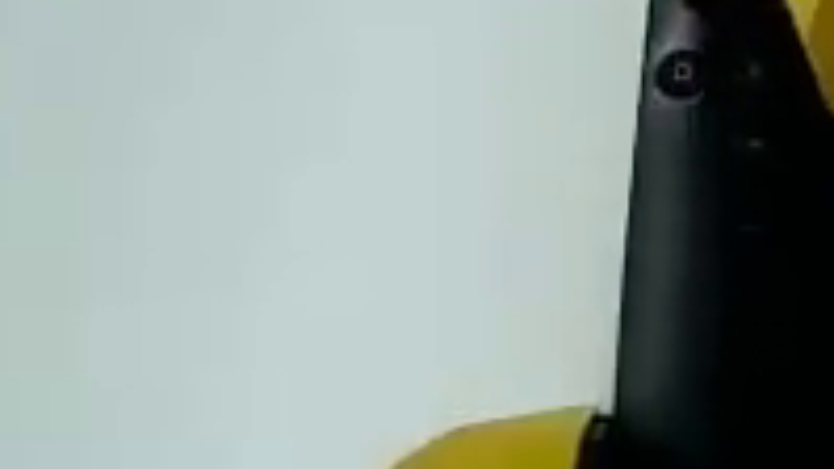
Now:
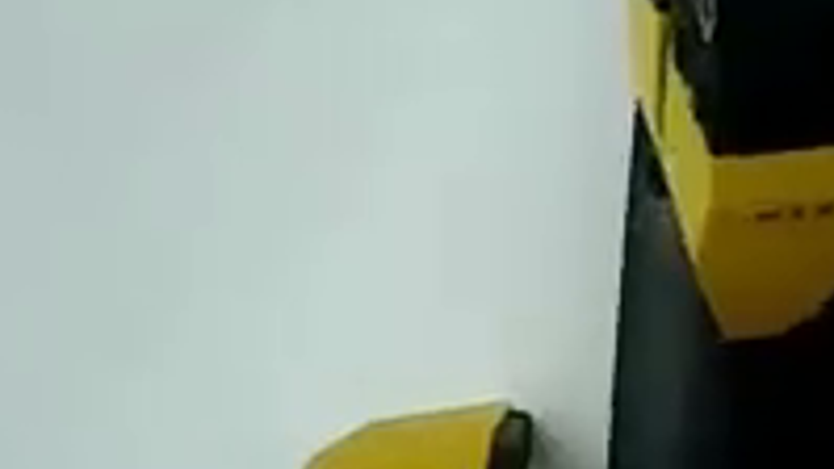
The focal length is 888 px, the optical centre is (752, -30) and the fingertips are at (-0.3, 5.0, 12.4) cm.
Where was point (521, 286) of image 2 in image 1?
[528, 251]
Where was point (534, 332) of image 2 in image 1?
[540, 289]
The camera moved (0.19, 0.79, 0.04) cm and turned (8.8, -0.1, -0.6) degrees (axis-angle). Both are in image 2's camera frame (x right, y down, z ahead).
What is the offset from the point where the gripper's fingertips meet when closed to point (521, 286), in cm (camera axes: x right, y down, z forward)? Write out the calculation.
In image 1: (528, 251)
Lens distortion: too large to triangulate
Depth by eye ≈ 13.9 cm
Right of the camera ≈ -3.9 cm
Down from the camera ≈ 5.3 cm
From the fingertips = (right, down, depth) - fingertips = (-3.9, 5.3, 13.9) - (-0.3, 5.0, 12.4) = (-3.6, 0.3, 1.5) cm
Between the fingers? maybe
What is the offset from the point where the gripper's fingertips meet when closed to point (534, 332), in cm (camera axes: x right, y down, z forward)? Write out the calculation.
In image 1: (540, 289)
Lens distortion: too large to triangulate
Depth by eye ≈ 13.3 cm
Right of the camera ≈ -3.5 cm
Down from the camera ≈ 5.9 cm
From the fingertips = (right, down, depth) - fingertips = (-3.5, 5.9, 13.3) - (-0.3, 5.0, 12.4) = (-3.2, 0.9, 0.9) cm
Between the fingers? maybe
